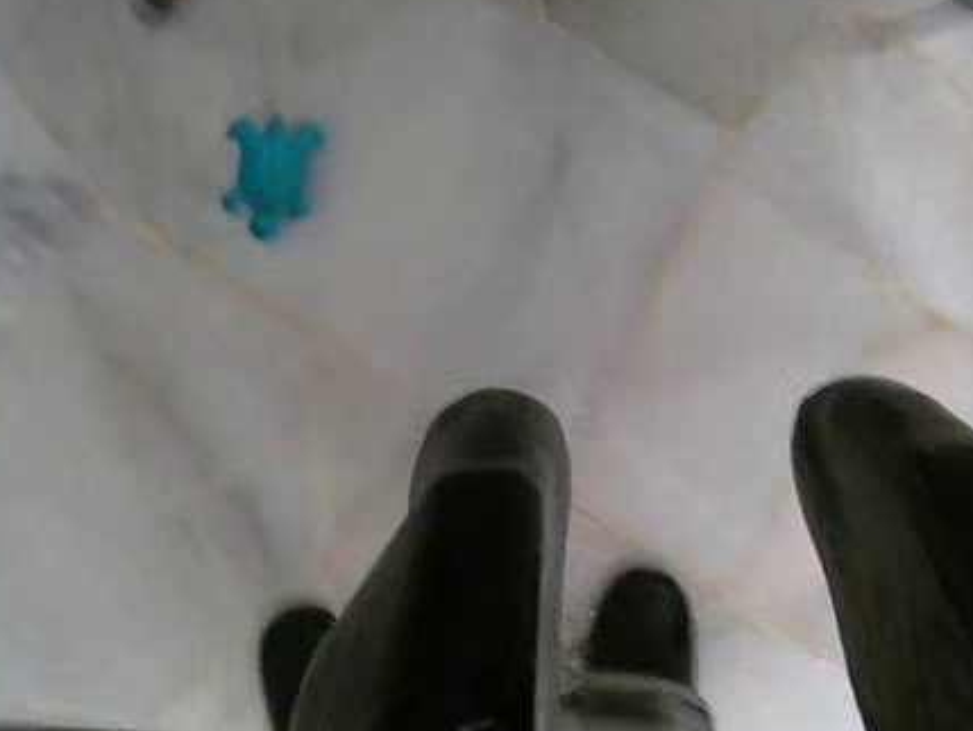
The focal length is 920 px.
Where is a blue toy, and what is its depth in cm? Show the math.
Location: (273, 175)
Edge pixels: (268, 239), (276, 117)
Size in the image = √((276 - 268)² + (239 - 117)²) = 122 px
True size ≈ 9.1 cm
Depth = focal length × true size / size in the image = 920 × 9.1 / 122 = 68.6 cm
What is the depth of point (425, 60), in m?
0.682
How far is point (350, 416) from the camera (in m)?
0.663
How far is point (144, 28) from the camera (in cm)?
70.1
